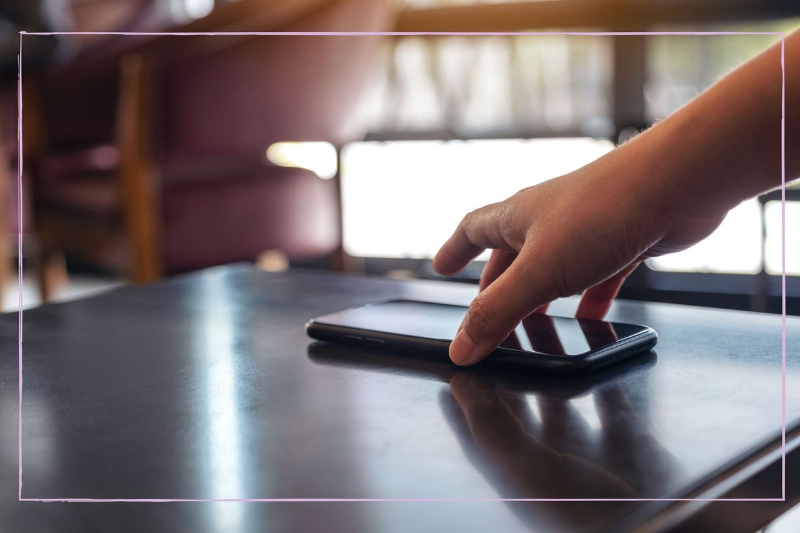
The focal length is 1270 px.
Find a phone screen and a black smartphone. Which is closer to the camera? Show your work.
Phone screen: at (451, 317), depth ≈ 59.8 cm
Black smartphone: at (514, 350), depth ≈ 52.3 cm
Compare the depths: 52.3 < 59.8
Answer: black smartphone
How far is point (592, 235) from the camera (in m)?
0.476
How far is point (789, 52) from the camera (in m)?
0.447
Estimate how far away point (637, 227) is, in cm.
47.7
